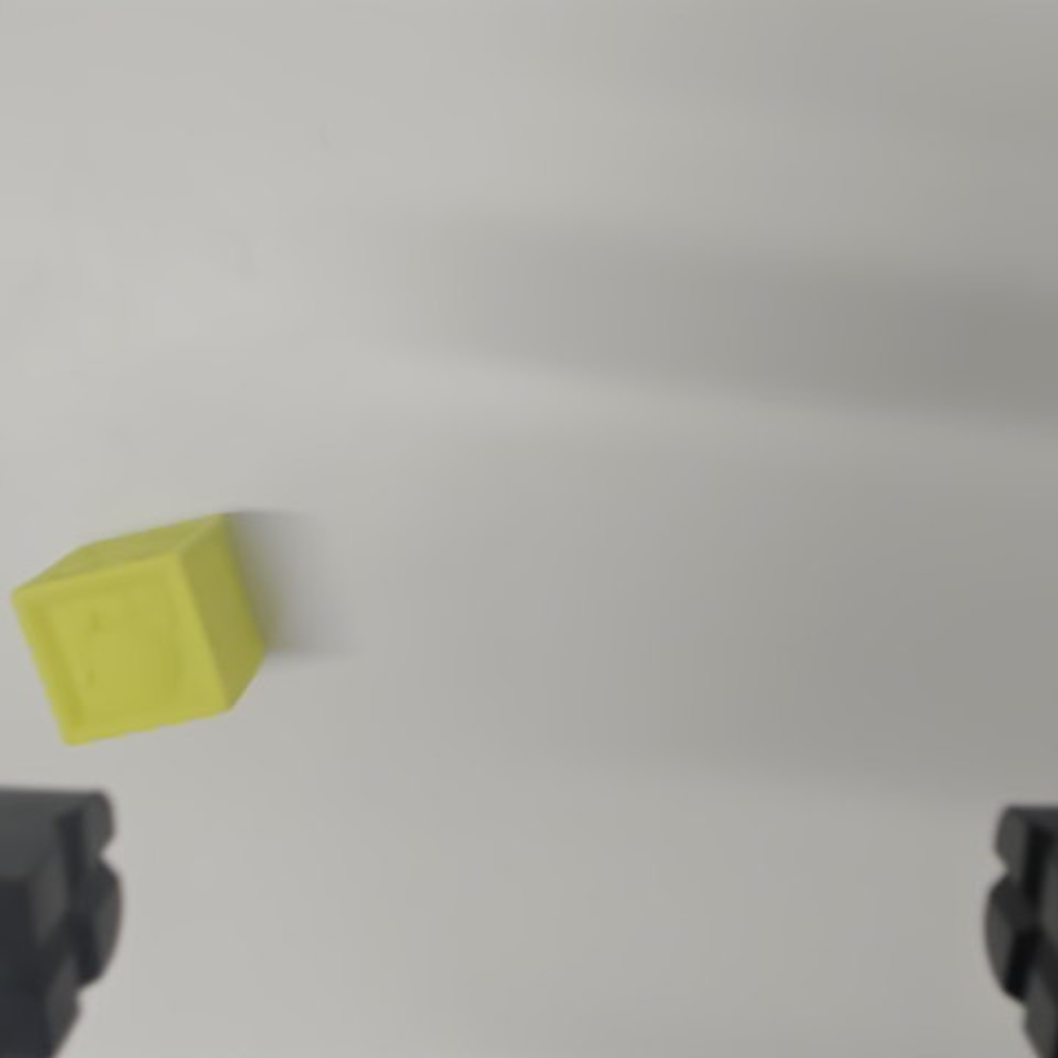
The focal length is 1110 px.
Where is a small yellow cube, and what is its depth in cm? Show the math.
Position in the image: (137, 627)
Opposite edges: (114, 540), (166, 723)
Size in pixels = √((166 − 114)² + (723 − 540)²) = 190 px
True size ≈ 6.5 cm
Distance = focal length × true size ÷ size in pixels = 1110 × 6.5 ÷ 190 = 38.0 cm
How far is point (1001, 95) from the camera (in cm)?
36.7
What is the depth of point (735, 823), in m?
0.43
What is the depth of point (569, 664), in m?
0.41
